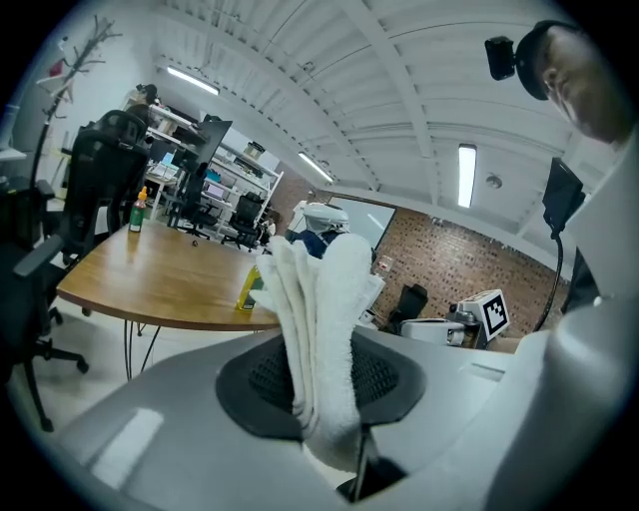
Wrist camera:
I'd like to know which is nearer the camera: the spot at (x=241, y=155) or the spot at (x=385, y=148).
spot at (x=385, y=148)
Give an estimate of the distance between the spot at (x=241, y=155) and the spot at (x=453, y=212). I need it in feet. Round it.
16
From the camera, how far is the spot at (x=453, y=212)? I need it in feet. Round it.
8
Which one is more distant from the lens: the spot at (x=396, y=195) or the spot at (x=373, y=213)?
spot at (x=396, y=195)
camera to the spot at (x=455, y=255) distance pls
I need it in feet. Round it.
7
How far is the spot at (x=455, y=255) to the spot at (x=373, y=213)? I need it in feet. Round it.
6
